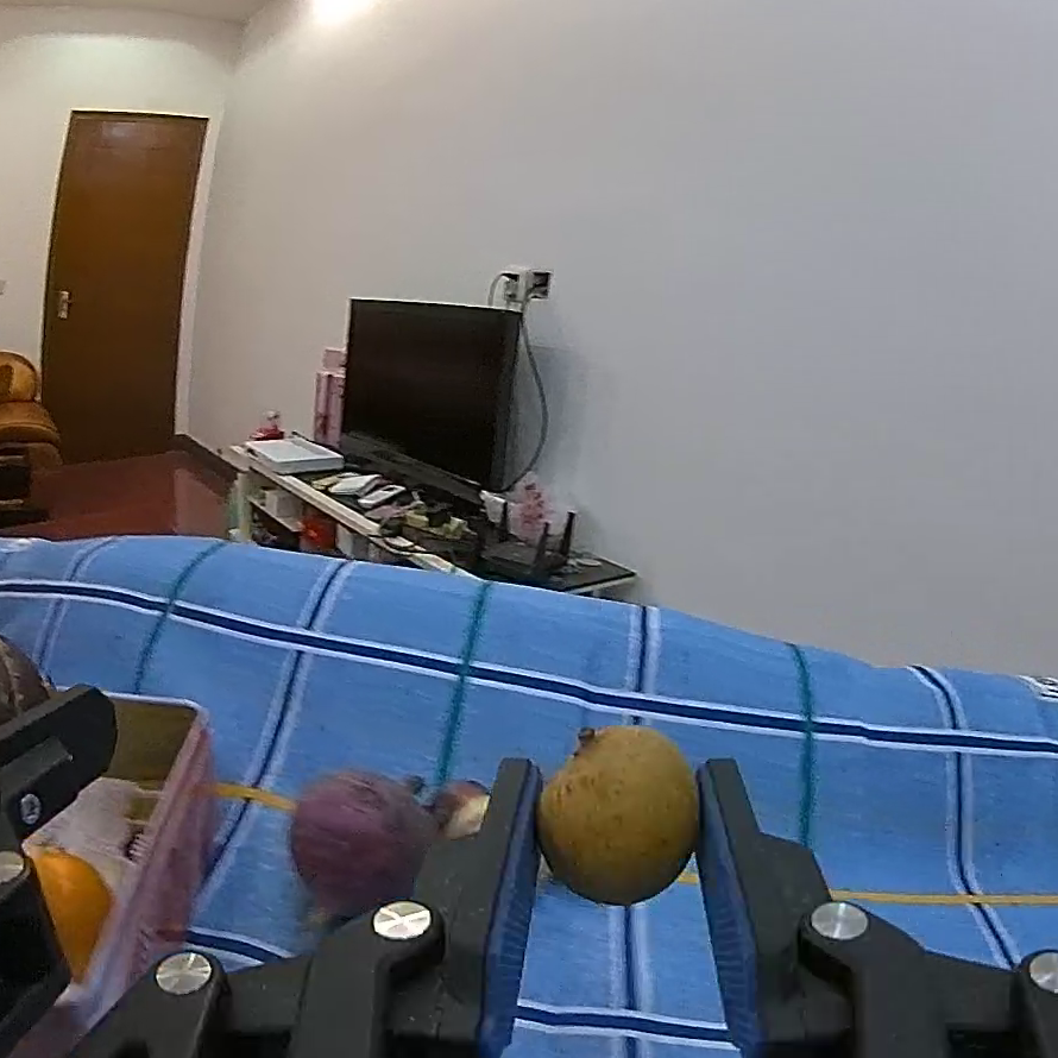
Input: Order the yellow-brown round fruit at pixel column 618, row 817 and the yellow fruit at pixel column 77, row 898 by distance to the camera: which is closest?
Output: The yellow-brown round fruit.
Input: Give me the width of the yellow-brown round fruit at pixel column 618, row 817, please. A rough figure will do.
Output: 1 inch.
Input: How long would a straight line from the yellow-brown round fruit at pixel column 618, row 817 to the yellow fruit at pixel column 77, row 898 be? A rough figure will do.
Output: 7 inches.
